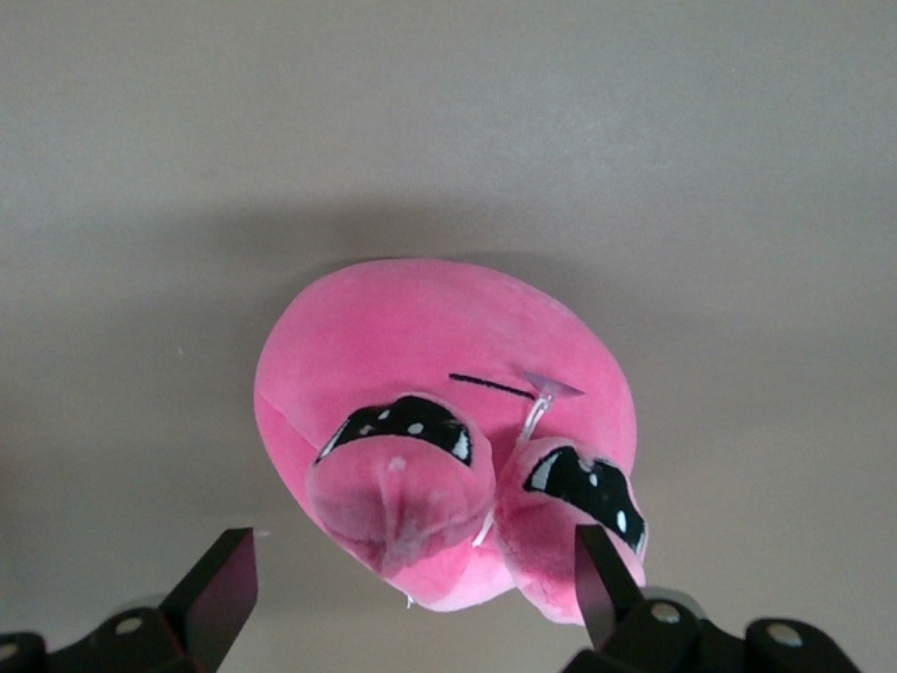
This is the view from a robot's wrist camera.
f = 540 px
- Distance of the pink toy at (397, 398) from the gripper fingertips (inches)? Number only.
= 2.4
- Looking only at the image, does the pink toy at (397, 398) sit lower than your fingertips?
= no
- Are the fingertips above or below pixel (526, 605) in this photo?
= above
